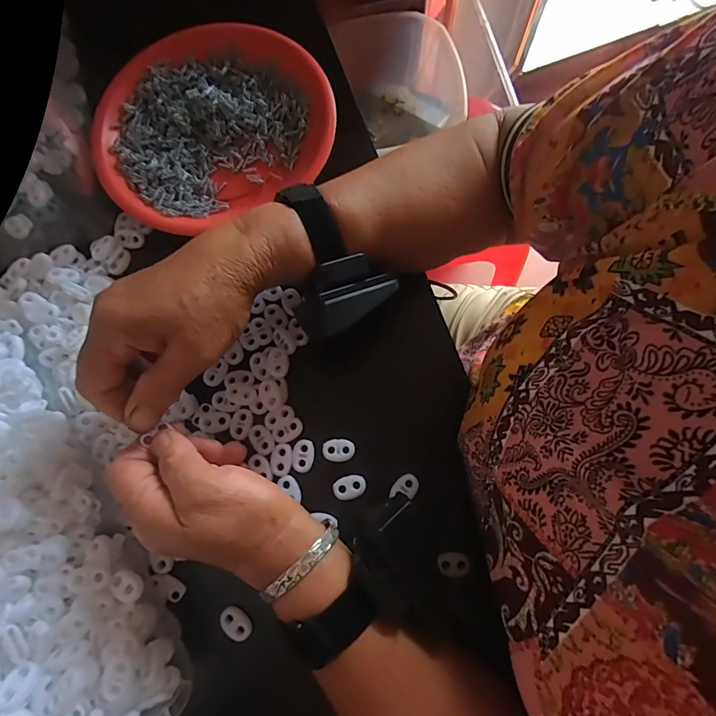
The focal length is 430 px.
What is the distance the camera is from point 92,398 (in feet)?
0.772

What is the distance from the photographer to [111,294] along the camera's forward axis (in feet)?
0.771

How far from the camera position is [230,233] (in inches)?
9.74

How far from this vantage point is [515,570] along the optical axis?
21.5cm

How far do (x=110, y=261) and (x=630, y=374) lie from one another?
0.362 m

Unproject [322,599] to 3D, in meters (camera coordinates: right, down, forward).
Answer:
(-0.018, 0.123, 0.218)

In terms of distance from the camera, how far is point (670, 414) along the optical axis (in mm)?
164

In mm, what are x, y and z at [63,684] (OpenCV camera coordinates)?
(-157, 174, 229)

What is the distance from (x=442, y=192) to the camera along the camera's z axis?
282mm

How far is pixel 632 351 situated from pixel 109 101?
1.387 ft

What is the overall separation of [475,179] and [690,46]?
0.124 metres

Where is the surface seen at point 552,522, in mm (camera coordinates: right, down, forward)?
(89, 75, 196)

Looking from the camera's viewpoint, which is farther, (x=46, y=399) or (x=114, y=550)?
(x=46, y=399)

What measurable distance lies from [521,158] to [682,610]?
0.235 metres

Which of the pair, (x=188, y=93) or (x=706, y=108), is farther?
(x=188, y=93)

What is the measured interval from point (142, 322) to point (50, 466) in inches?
5.49

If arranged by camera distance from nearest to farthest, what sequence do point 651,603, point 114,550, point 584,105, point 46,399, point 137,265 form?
point 651,603
point 584,105
point 114,550
point 46,399
point 137,265

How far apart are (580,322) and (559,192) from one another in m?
0.083

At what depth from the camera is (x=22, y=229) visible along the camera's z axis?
0.356 metres

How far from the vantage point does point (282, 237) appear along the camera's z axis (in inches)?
9.95

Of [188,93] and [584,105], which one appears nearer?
[584,105]

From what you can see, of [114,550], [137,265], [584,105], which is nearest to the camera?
[584,105]

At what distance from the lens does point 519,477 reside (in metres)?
0.215
